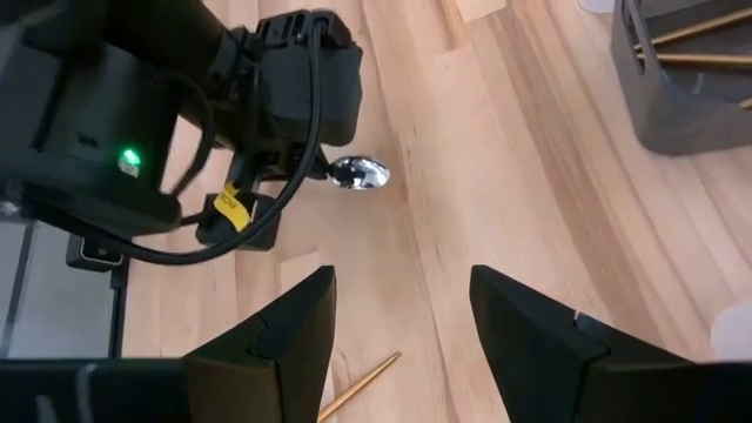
- Sideways, where's the dark bin at pixel (x=690, y=119) compared to the fingertips (cm)? Reply in plain English.
- Roughly 17.9 centimeters to the right for the dark bin at pixel (x=690, y=119).
- Moving forward 17 centimeters along where it's aimed, does the hand stay short of the dark bin at pixel (x=690, y=119)?
- no
- wrist cam: the dark bin at pixel (x=690, y=119) above or below the jaws' center line, how far
I need it in cm. Reply in plain English.
- Around 3.0 centimeters up, I think.
